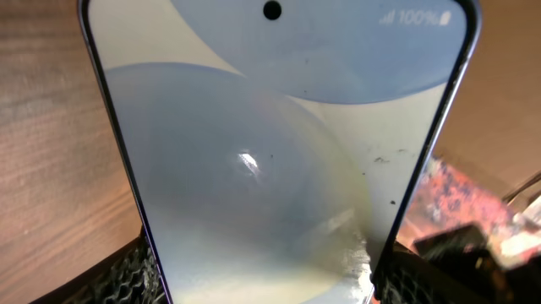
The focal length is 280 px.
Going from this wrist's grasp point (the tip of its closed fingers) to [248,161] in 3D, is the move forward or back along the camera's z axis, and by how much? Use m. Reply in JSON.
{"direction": "back", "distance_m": 0.025}

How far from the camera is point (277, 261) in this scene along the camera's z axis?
0.299 feet

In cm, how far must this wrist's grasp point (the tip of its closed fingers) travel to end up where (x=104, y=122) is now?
12.1

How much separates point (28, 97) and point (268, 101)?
0.119m

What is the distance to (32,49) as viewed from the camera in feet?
0.353

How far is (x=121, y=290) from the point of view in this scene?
7.1 centimetres

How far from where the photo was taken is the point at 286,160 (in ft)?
0.229

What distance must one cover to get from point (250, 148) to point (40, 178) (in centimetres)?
14.2

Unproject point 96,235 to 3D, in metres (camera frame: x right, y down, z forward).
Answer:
(-0.137, 0.065, 0.213)

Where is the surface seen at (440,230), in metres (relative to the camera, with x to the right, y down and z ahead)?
(0.594, 0.272, 0.953)

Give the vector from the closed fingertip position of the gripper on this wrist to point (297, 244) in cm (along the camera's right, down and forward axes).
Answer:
(0.9, -0.5, -0.8)

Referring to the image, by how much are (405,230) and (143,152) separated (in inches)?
46.15

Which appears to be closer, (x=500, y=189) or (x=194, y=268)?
(x=194, y=268)

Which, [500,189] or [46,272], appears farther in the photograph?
[500,189]

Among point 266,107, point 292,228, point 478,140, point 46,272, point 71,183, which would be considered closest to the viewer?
point 266,107

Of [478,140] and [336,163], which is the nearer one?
[336,163]

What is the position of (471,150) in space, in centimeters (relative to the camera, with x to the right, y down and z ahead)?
(57.6, -0.5, 78.3)

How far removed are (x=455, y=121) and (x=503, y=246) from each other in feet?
1.418

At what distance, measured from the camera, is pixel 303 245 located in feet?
0.285

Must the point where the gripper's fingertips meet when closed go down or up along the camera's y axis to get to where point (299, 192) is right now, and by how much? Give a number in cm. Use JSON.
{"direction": "up", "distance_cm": 2.3}

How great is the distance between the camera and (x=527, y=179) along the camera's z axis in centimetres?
72.6

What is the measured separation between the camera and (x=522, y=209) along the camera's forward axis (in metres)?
0.764

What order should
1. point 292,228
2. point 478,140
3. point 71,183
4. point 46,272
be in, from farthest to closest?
point 478,140, point 46,272, point 71,183, point 292,228

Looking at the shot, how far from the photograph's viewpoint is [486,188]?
0.800 metres

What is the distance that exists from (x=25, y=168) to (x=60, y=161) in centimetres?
1.5

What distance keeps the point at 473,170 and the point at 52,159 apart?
97.2 cm

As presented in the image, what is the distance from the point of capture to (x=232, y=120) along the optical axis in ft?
0.212
